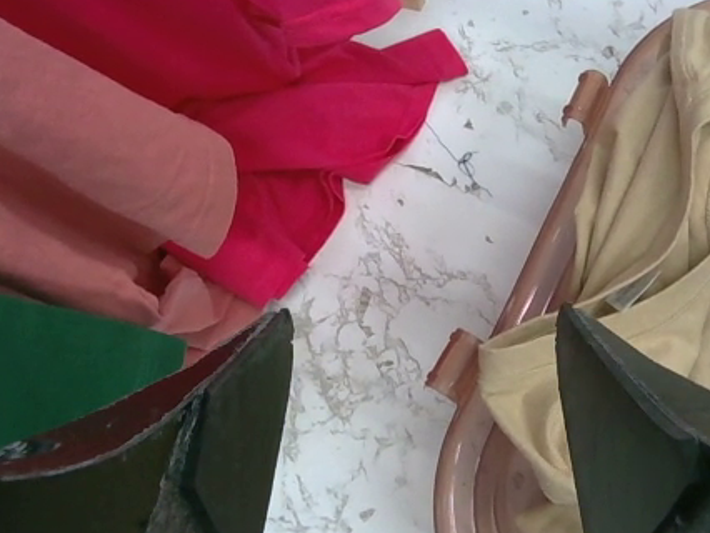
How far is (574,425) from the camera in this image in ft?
0.418

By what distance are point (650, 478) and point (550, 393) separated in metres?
0.261

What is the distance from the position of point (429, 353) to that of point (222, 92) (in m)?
0.248

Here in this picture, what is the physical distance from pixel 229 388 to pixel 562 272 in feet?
0.964

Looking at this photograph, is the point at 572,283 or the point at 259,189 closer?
the point at 572,283

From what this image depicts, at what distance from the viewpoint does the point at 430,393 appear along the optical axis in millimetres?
459

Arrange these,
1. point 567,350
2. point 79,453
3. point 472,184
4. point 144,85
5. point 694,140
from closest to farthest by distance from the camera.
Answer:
point 79,453
point 567,350
point 694,140
point 144,85
point 472,184

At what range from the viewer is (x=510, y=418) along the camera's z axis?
330 mm

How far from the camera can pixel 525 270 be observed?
361 mm

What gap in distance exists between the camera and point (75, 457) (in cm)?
7.5

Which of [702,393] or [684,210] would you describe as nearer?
[702,393]

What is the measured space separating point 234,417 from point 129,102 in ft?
0.768

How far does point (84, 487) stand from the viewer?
0.211 feet

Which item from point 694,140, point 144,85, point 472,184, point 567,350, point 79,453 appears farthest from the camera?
point 472,184

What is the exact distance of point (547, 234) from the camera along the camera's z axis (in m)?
0.363

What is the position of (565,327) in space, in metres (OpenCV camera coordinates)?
(0.044, 0.013, 0.134)

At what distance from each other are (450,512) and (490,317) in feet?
0.542

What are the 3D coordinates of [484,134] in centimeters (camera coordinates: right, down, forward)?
(10.4, -10.6, 51.3)

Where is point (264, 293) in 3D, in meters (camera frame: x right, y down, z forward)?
(-0.065, 0.020, 0.487)

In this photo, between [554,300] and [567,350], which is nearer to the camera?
[567,350]

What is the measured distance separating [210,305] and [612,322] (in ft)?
0.895

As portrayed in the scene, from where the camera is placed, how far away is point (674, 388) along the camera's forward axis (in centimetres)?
9.2

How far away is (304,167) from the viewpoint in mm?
515
